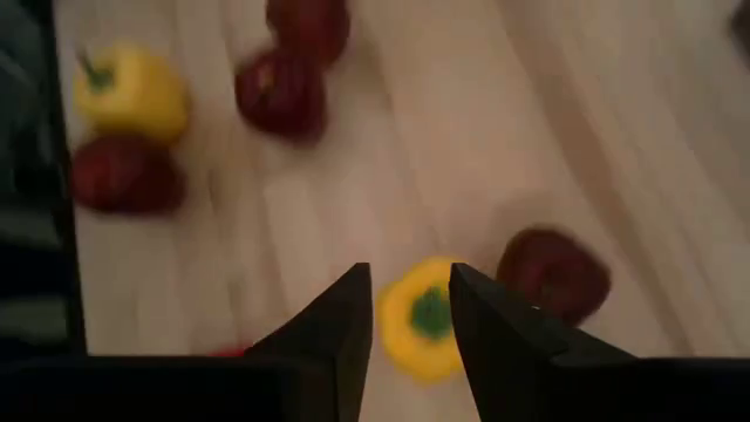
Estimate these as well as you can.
For the tool tip to get to the pepper at <131, 94>, move it twenty centimetres to the left, four centimetres up and twenty-two centimetres forward.
The gripper's remaining advance to be level with the dark red apple at <125, 176> is seventeen centimetres.
The lateral correction needed for the dark red apple at <125, 176> is to the left.
